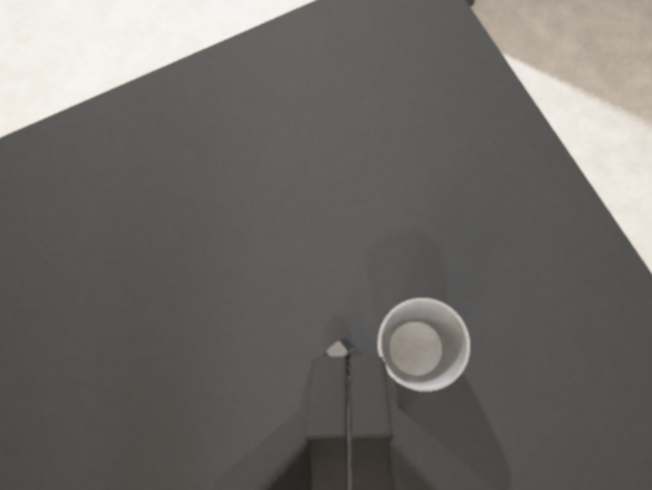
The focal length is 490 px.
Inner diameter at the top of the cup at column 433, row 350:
0.068 meters
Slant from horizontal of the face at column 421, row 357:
0 deg
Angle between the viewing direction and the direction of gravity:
16 deg
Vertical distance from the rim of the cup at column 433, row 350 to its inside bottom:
0.062 meters
